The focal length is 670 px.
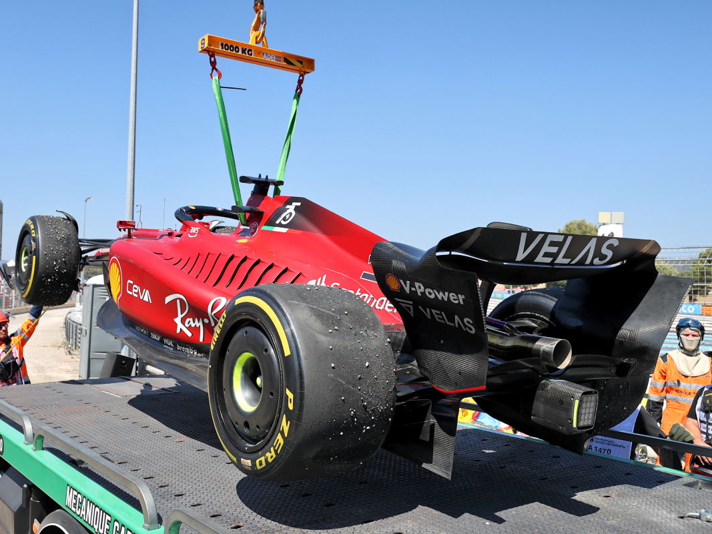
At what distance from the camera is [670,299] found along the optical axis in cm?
308

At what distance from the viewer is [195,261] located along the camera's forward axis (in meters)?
4.37

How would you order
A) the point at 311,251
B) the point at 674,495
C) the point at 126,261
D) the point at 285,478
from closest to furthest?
the point at 285,478, the point at 674,495, the point at 311,251, the point at 126,261

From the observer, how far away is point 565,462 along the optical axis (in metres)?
3.68

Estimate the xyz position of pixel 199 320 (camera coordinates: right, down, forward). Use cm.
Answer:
(-94, 32, 403)

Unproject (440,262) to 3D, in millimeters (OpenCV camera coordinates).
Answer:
(317, -16, 2528)

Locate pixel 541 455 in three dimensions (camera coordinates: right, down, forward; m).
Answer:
(1.05, 1.06, 3.82)

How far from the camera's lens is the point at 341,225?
12.5 ft

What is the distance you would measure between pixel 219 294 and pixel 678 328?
461 centimetres

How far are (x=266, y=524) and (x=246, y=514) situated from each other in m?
0.13

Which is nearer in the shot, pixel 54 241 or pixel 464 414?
pixel 54 241

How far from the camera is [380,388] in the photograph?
8.15 ft

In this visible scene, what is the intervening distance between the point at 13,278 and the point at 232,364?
415cm

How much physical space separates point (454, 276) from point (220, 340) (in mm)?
1056

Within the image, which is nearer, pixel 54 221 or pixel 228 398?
pixel 228 398

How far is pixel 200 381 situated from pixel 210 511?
1.16 metres

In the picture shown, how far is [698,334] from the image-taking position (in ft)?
20.7

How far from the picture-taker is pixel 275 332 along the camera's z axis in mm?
2483

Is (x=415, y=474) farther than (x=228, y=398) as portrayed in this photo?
Yes

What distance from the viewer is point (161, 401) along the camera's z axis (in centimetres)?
476

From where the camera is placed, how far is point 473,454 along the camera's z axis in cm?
381

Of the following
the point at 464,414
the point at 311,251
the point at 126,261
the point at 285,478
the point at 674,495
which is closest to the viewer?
the point at 285,478

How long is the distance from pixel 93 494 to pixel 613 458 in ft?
8.94
